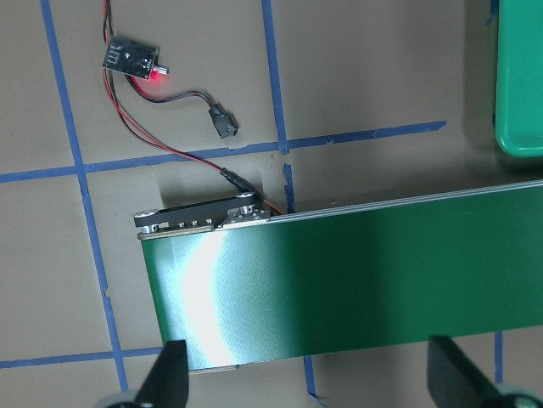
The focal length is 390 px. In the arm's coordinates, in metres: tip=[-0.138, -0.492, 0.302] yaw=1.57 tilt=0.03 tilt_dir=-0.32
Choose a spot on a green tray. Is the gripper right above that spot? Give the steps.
Green tray: at (519, 98)
Going straight down, the gripper lands at: (290, 229)
Offset right in the image ≈ 0.260 m
Offset up in the image ≈ 0.130 m
Image right, in the arm's axes = (cos(yaw), sin(yaw)) = (cos(1.57), sin(1.57)) = (0.001, 1.000)
Image up, in the arm's axes = (-sin(yaw), cos(yaw)) = (-1.000, 0.001)
Move = offset right × image right + offset up × image up = 0.260 × (0.001, 1.000) + 0.130 × (-1.000, 0.001) = (-0.130, 0.260) m
Goal = tip + move = (-0.138, -0.492) + (-0.130, 0.260) = (-0.268, -0.232) m
Distance to move = √((-0.130)² + 0.260²) = 0.291 m
Lined up (within 0.02 m)? 0.291 ≥ 0.02, so no
